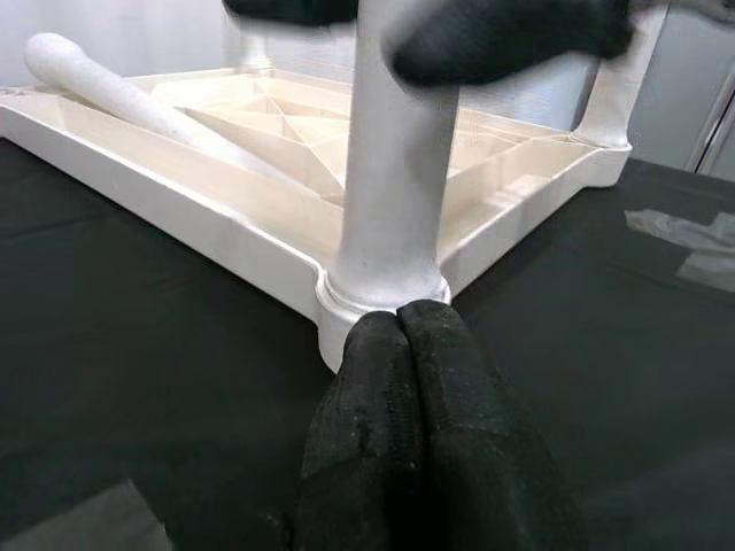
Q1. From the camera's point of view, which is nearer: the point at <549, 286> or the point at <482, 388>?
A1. point at <482, 388>

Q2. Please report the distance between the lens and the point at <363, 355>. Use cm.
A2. 7.3

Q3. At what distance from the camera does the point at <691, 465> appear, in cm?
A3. 18.2

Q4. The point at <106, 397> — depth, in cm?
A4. 18.6

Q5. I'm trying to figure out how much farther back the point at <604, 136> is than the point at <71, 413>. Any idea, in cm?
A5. 22.1

